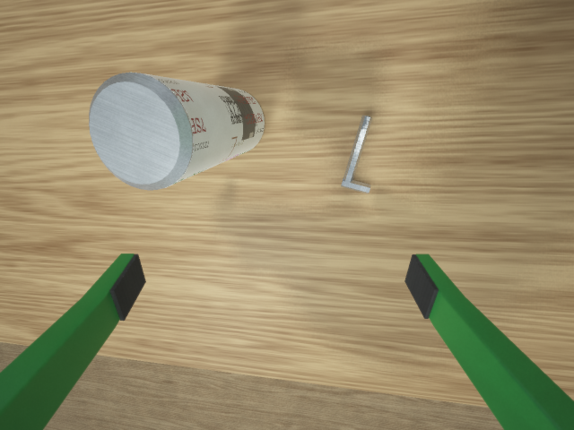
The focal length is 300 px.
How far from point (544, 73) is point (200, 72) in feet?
0.837

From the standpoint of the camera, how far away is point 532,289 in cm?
26.0

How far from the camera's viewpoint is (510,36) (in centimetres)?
20.5

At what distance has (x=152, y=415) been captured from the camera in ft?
6.275

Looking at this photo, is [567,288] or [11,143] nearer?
[567,288]

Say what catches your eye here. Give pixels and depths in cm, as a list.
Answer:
- hex key [356, 157]: 24.4 cm
- can [169, 127]: 13.1 cm

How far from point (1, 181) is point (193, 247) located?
0.229m

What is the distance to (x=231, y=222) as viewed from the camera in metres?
0.293

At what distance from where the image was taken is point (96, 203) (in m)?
0.317

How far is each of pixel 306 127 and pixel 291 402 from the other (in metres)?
1.774

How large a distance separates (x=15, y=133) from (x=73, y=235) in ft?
0.383

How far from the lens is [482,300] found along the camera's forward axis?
27.2cm

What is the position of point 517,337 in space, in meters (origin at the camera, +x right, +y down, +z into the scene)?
(0.212, 0.113, 0.277)

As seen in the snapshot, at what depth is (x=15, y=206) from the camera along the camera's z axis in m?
0.339

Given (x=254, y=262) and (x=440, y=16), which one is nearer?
(x=440, y=16)

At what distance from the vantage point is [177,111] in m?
0.130

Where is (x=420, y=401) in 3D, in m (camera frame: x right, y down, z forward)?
(0.653, 0.917, 1.476)
